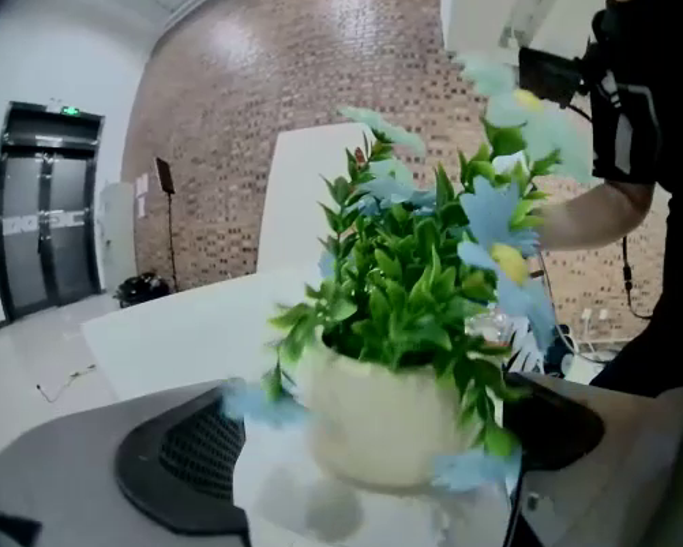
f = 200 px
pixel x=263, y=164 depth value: 5.7 feet.
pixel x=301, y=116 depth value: 5.1 feet.
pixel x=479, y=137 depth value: 3.8 feet.
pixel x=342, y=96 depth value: 4.7 feet.
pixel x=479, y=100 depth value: 3.6 feet.
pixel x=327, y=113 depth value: 4.9 feet.
